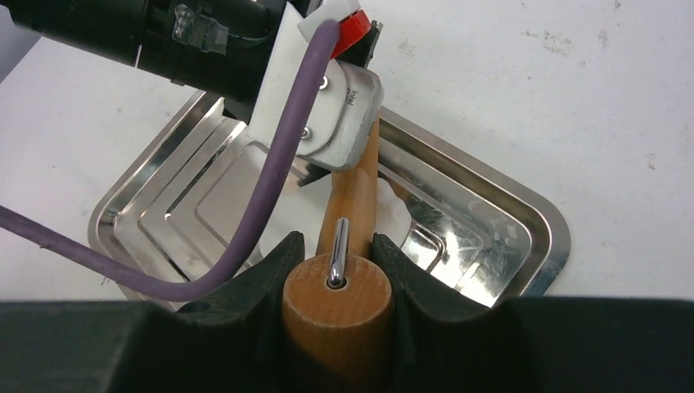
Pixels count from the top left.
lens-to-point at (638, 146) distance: 0.242m.
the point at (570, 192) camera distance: 0.244m.
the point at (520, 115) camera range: 0.272m.
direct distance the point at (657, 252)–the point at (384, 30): 0.273m.
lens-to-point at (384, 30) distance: 0.333m.
